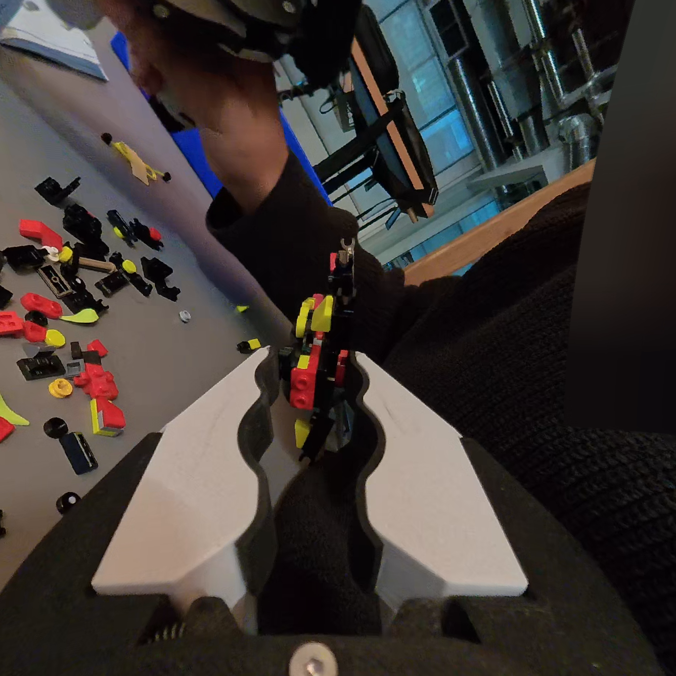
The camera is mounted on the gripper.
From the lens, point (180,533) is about 2.6 inches away.
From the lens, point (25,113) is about 9.5 inches away.
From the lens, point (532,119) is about 190.1 inches away.
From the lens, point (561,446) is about 7.2 inches away.
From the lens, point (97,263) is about 8.6 inches away.
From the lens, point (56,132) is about 10.3 inches away.
